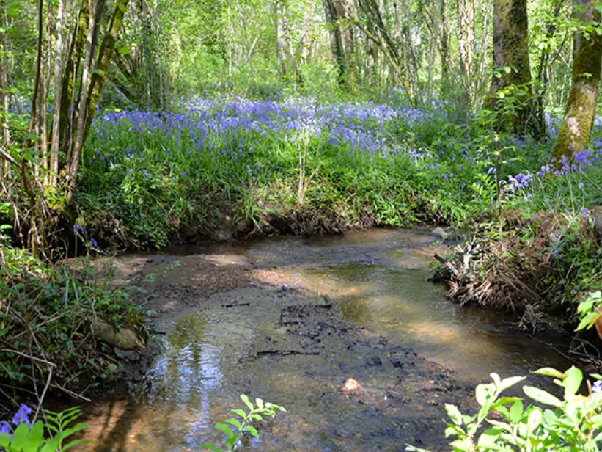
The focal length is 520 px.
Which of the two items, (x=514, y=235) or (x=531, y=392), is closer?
(x=531, y=392)

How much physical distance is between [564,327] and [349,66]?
1157cm

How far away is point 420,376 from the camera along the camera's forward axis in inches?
135

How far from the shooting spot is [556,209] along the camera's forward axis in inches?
191

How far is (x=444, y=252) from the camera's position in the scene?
647 cm

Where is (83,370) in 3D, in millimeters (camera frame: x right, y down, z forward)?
(-1276, 853, 3137)

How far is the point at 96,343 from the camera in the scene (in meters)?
3.36

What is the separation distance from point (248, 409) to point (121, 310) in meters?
1.29

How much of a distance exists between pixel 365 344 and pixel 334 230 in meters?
3.84

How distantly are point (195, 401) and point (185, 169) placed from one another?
4.65m

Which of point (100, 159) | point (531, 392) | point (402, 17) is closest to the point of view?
point (531, 392)

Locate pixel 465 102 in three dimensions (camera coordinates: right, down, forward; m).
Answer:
(3.39, -2.54, 10.66)

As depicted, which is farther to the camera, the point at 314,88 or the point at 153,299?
the point at 314,88

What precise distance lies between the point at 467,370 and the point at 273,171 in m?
4.93

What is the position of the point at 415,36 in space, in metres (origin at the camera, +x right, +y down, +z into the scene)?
(5.66, -9.36, 25.67)

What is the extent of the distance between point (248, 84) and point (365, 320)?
12.8 metres

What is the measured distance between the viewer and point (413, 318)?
4562mm

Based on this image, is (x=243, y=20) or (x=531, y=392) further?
(x=243, y=20)

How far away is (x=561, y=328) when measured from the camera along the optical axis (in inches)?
168

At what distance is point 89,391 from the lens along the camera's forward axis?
10.3 ft

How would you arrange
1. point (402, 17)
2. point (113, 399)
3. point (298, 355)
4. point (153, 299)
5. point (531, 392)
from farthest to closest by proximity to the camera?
point (402, 17) → point (153, 299) → point (298, 355) → point (113, 399) → point (531, 392)

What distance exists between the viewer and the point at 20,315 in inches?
118

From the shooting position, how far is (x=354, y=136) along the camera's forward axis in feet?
30.1
